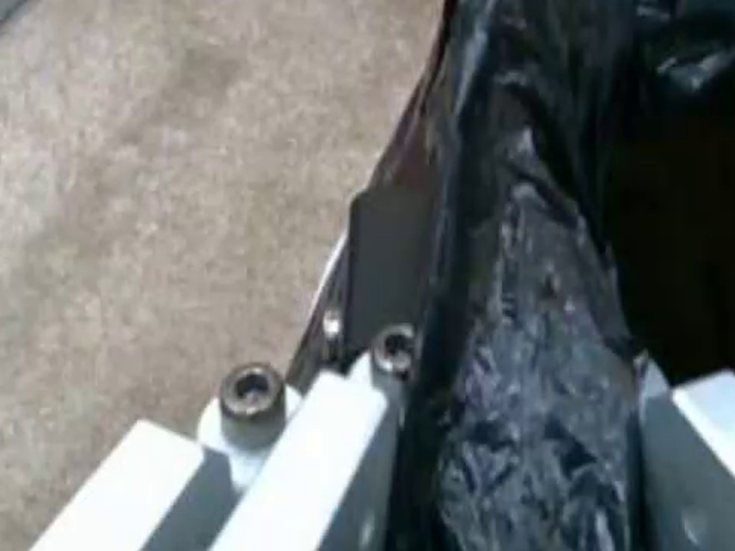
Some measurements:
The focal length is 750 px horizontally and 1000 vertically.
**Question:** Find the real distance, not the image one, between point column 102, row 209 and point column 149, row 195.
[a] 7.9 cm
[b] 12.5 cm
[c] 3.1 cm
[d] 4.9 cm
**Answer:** c

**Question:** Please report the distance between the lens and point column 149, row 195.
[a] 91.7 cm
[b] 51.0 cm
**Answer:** b

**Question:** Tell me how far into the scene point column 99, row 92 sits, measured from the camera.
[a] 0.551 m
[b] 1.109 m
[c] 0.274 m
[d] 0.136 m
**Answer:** a

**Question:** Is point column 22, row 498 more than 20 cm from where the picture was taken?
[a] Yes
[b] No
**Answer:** a

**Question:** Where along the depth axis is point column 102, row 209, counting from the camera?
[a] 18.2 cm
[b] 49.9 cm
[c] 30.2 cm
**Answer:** b

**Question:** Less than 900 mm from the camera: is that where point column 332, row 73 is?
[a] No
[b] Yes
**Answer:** b

